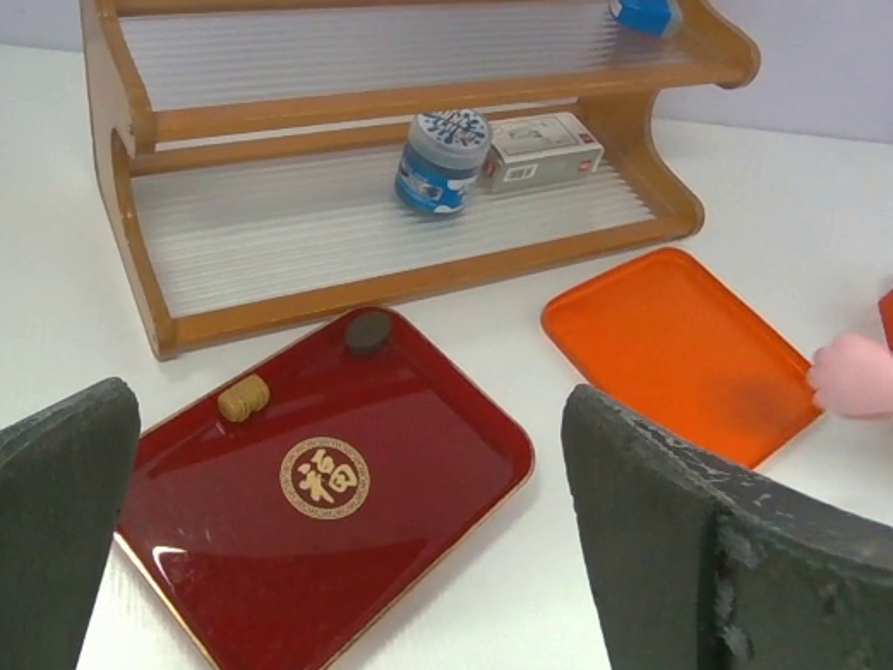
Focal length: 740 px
Need the left-right offset of the red tray at pixel (275,568) wrt the fingertips. No need to be exact. Reply in plain English.

About 0.05 m left, I think.

Measured only along the gripper's pointing direction, how far away from the fingertips is the red tray at pixel (275,568)? No need to be exact. Reply in plain English.

I'd say 0.07 m.

